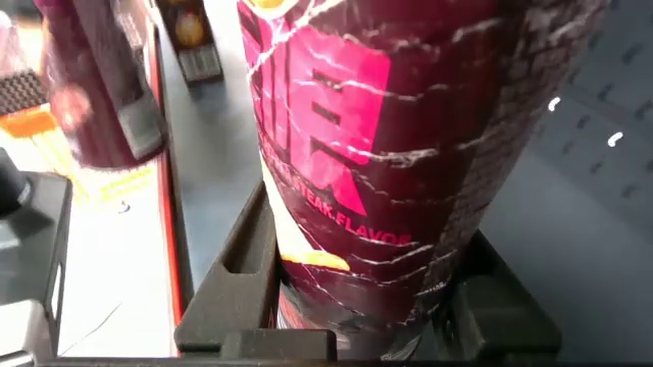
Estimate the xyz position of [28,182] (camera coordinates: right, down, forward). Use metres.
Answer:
(-0.373, 0.000, 0.416)

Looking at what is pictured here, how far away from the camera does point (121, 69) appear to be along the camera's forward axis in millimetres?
199

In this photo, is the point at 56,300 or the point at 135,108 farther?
the point at 56,300

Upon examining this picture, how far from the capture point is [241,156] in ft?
1.036

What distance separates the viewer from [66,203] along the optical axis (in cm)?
43.2

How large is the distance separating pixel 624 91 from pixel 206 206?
30.9 cm

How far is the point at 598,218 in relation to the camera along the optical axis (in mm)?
251

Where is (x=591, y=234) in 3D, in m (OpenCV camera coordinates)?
(0.195, 0.038, 0.242)

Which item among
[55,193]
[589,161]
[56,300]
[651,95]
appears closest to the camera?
[651,95]

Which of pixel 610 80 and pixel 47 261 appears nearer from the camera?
pixel 610 80

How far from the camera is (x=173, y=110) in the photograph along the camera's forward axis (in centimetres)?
36.0

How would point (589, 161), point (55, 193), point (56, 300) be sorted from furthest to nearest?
point (55, 193) → point (56, 300) → point (589, 161)

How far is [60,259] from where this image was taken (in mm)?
382

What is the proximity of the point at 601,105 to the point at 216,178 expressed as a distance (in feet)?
0.989

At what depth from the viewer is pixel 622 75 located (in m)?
0.219

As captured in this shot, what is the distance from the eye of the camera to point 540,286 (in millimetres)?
215

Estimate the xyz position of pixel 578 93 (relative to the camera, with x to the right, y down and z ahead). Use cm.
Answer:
(19.1, -6.8, 24.9)

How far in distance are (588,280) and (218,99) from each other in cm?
37.0

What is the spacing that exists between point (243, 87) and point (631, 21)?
1.126 ft

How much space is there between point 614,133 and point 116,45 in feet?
1.077

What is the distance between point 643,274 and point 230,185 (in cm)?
30.5

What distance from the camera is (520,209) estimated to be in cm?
26.2
